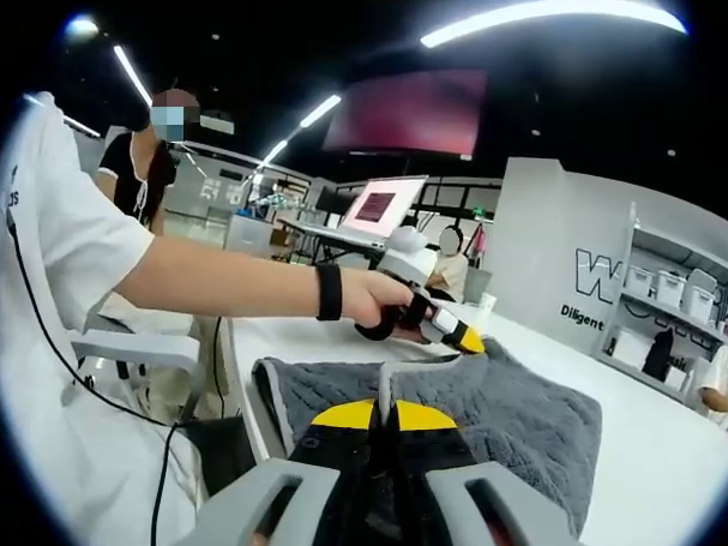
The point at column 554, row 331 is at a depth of 203 cm.
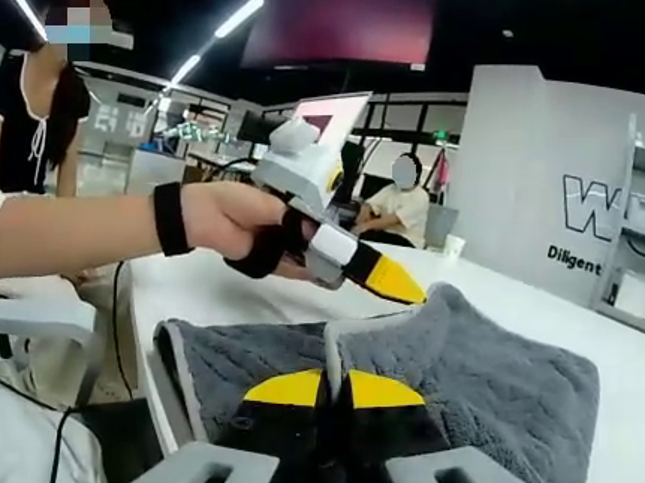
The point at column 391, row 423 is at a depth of 7 cm.
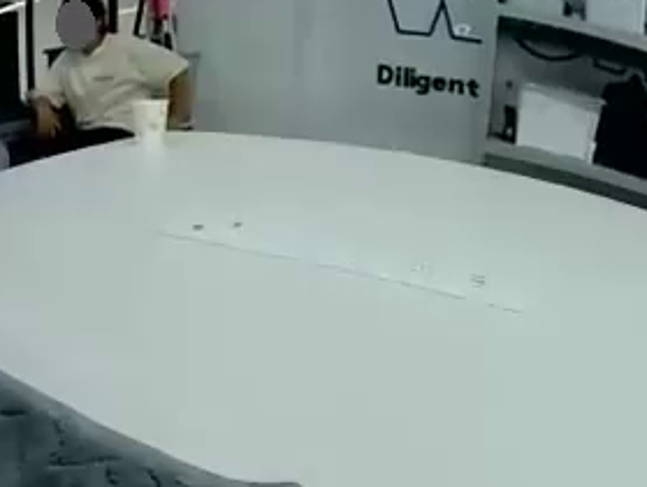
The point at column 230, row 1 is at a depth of 236 cm.
